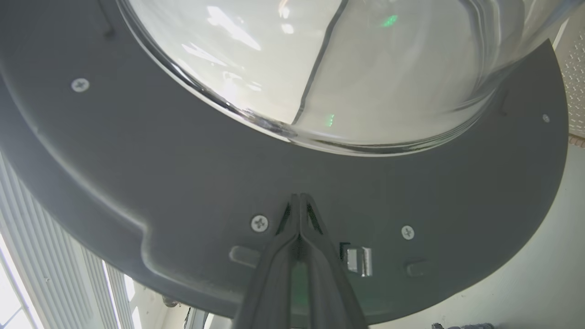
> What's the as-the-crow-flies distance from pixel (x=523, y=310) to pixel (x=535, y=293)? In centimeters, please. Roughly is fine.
3
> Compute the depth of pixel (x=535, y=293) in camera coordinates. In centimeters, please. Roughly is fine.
33
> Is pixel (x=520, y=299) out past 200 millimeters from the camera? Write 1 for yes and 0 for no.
1
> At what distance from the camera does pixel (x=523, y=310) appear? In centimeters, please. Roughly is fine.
33
